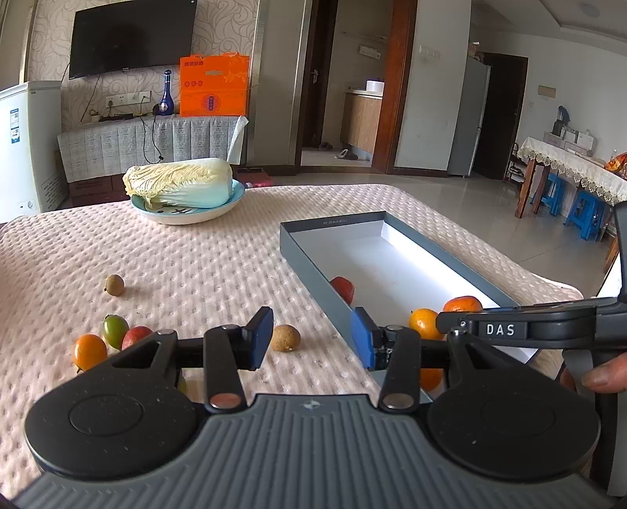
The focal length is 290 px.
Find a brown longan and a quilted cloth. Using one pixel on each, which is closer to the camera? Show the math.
Brown longan: pixel (286, 338), depth ≈ 23.3 cm
Quilted cloth: pixel (196, 266), depth ≈ 33.8 cm
Depths: 23.3 < 33.8
Answer: brown longan
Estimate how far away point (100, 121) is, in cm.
150.7
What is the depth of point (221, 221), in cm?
45.0
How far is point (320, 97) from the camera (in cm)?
328.9
